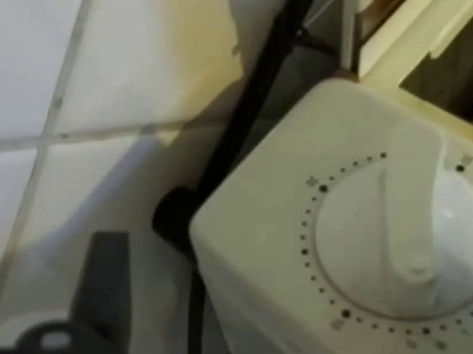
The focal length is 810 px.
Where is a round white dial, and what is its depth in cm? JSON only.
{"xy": [404, 229], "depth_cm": 17.6}
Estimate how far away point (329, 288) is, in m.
0.177
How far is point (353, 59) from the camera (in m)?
0.205
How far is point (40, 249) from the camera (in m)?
0.188
